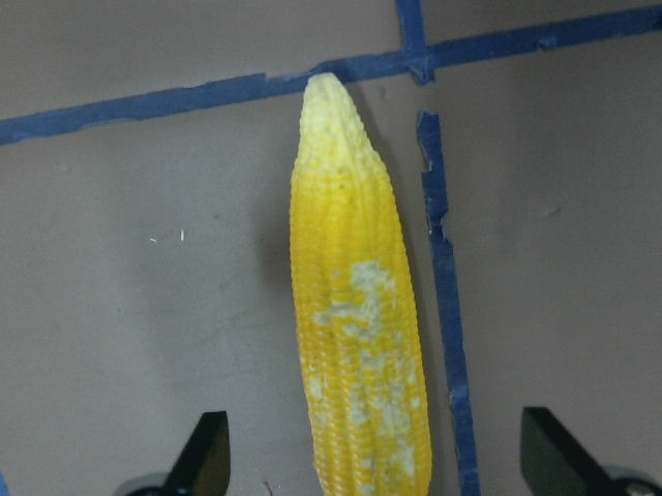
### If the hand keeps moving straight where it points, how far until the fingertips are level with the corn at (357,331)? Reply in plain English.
The remaining forward travel before the fingers are even with the corn at (357,331) is 0.012 meters.

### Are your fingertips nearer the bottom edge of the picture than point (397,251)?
Yep.

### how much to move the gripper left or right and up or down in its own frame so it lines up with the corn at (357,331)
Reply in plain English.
To center the corn at (357,331) on the tool axis, the gripper moves 0.004 meters left and 0.028 meters up.

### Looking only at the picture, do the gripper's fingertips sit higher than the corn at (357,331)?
Nope.

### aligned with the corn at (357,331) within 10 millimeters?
nope

